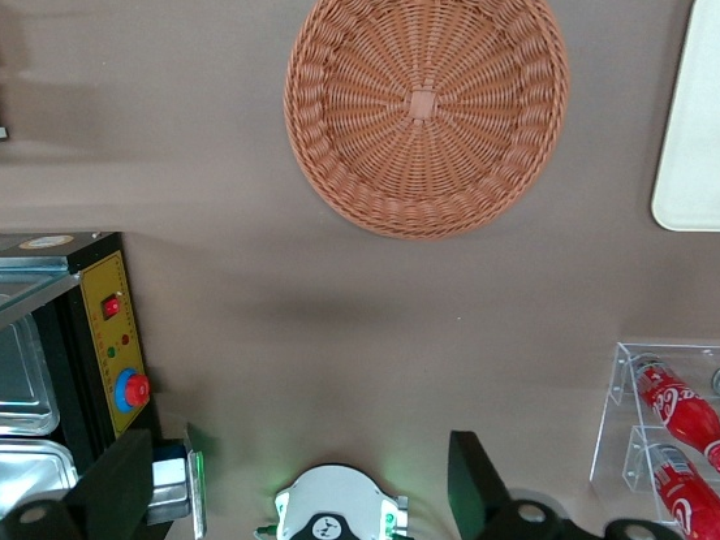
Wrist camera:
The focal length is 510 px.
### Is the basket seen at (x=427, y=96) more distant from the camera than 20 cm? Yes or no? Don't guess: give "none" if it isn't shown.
Yes

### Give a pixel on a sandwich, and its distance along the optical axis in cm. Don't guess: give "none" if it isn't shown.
none

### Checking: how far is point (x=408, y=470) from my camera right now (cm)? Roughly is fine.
75 cm

